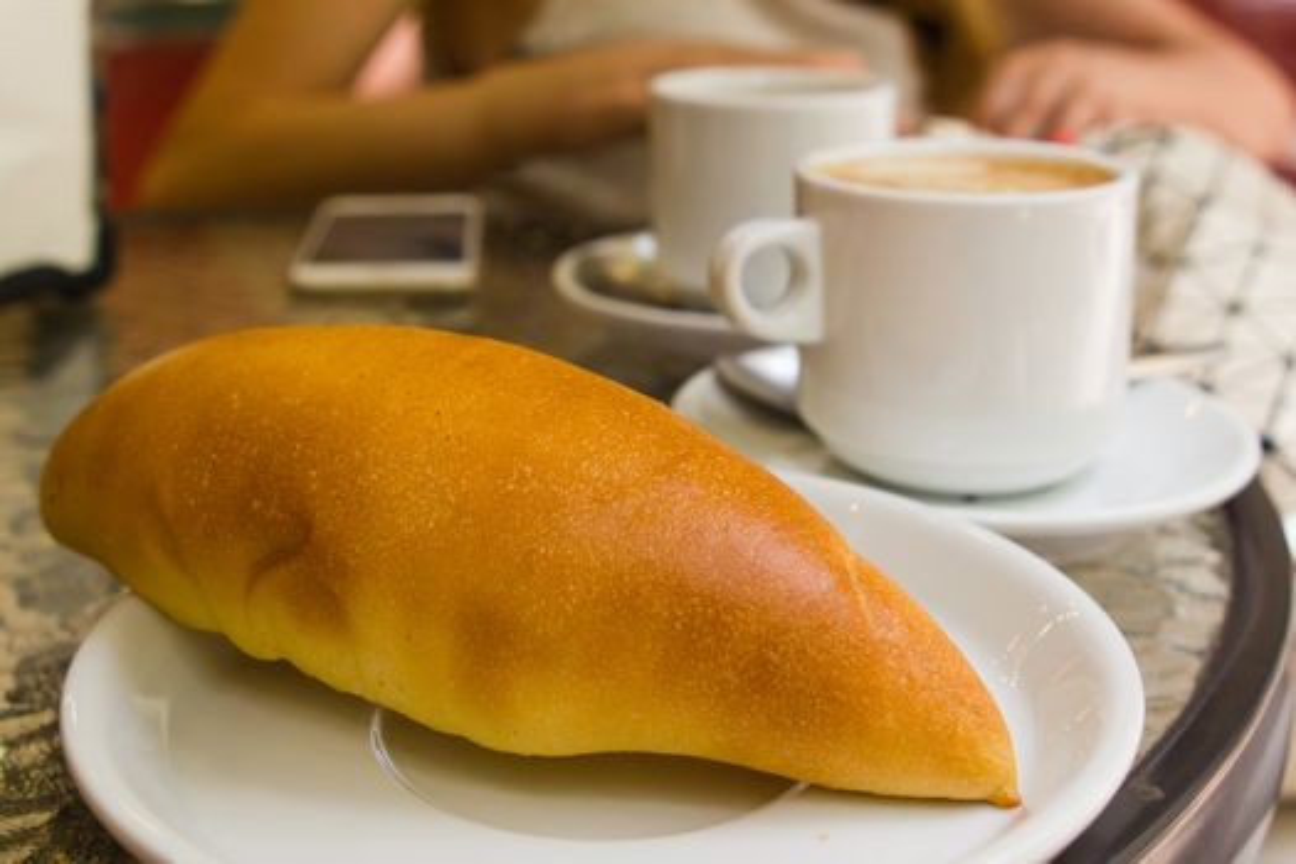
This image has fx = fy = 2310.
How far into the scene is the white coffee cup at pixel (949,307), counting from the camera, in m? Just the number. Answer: 0.546
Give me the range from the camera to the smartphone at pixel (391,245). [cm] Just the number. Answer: 81.6
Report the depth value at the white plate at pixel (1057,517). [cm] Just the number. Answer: 52.6
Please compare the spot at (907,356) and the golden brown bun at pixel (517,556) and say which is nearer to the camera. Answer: golden brown bun at pixel (517,556)
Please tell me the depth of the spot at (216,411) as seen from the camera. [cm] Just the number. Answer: 45.3
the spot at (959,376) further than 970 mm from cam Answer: no
